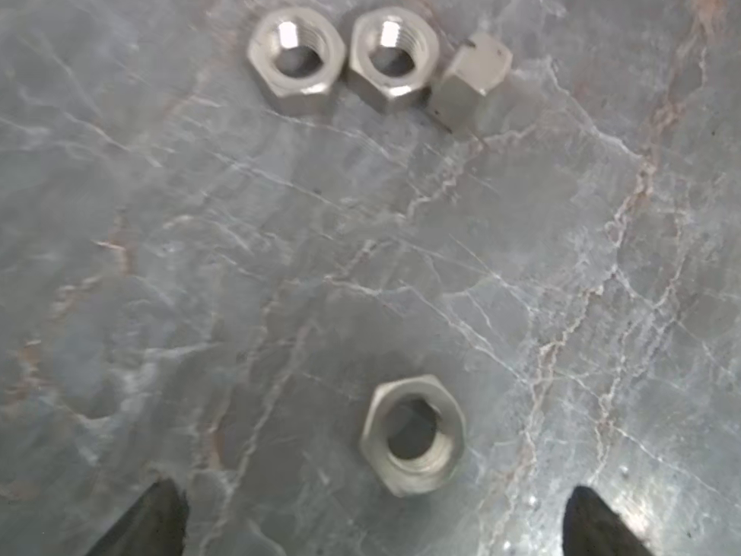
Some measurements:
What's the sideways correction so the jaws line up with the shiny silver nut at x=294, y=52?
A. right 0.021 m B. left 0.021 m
B
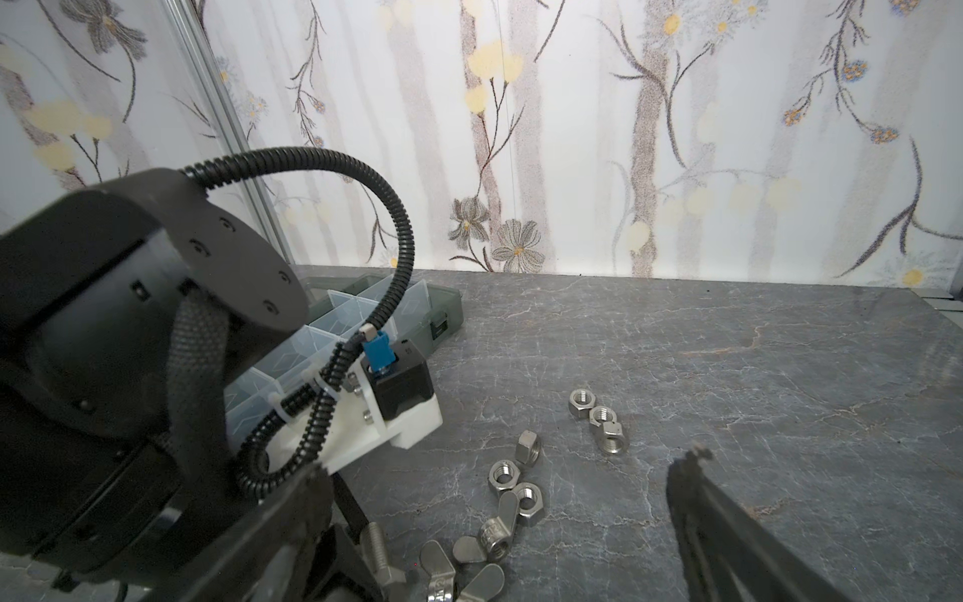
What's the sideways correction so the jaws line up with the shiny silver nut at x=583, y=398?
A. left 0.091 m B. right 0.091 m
B
